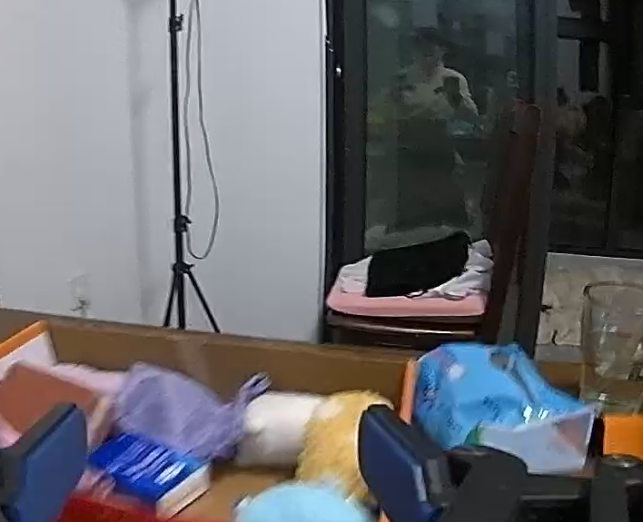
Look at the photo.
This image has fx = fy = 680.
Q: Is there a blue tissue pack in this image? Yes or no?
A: Yes.
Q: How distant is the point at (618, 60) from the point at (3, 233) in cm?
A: 281.9
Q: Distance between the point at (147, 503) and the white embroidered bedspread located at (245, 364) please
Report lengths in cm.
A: White embroidered bedspread not found.
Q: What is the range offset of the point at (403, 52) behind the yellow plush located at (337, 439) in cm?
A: 151.3
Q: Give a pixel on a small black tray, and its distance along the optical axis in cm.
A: No small black tray in view.
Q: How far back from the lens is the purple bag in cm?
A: 48.6
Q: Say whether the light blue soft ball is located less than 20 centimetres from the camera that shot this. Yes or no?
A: No.
